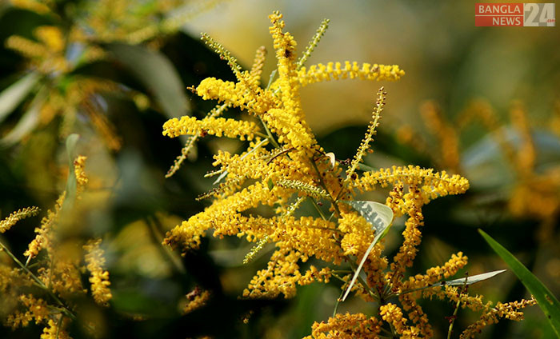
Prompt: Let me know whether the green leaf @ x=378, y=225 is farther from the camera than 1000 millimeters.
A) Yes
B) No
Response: B

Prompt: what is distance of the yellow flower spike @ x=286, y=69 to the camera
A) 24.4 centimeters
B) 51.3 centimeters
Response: B

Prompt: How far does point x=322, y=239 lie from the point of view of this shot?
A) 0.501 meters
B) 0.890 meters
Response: A

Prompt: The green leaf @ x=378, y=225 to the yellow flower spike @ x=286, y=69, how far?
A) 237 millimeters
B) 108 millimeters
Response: B

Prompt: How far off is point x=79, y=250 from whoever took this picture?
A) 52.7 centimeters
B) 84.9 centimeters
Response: A

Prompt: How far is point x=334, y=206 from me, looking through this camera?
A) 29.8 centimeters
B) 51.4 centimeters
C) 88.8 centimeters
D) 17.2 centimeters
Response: B

